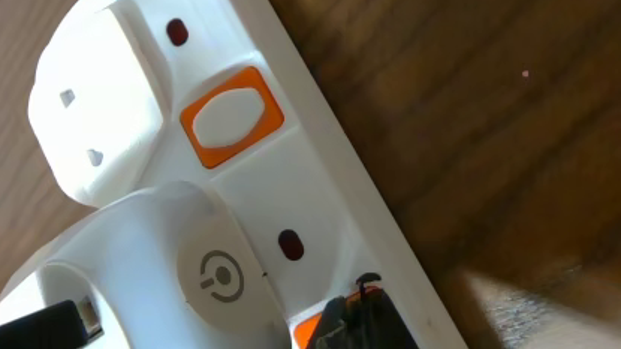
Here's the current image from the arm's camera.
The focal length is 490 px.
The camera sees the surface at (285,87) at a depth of 108 millimeters.
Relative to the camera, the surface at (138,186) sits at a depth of 122 millimeters.
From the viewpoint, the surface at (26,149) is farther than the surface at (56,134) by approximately 65 millimeters.
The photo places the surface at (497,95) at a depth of 99 millimeters.
